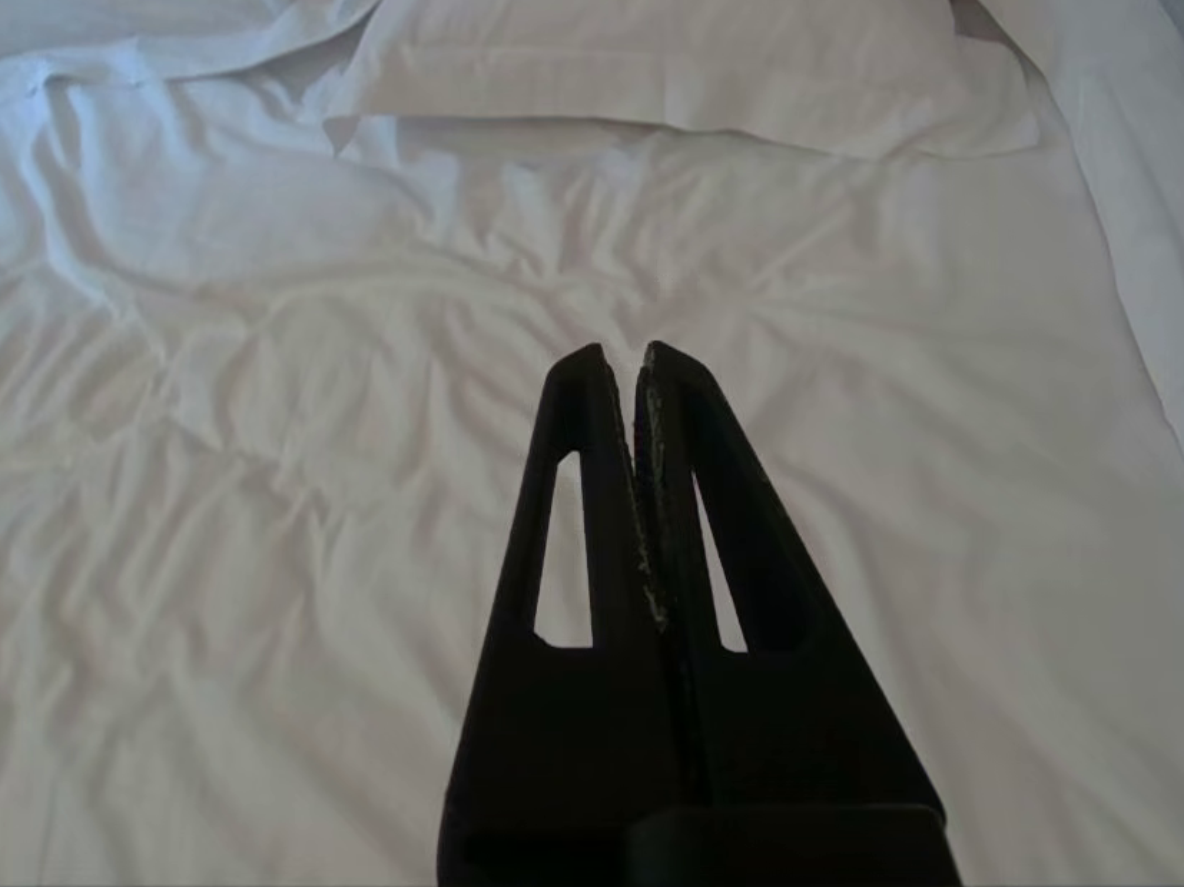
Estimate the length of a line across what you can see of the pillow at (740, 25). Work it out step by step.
Physical size ≈ 40.2 cm
Edges: (368, 25), (952, 25)
Size in pixels = 952 - 368 = 584 px
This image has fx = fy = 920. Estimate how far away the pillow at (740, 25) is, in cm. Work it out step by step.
Depth = focal length * physical size / size in pixels = 920 * 40.2 / 584 = 63.3 cm
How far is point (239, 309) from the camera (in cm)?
61.4
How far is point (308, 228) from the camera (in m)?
0.65
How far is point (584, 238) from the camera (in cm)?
61.9
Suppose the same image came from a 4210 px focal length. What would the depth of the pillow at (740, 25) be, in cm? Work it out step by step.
Depth = focal length * physical size / size in pixels = 4210 * 40.2 / 584 = 289.8 cm
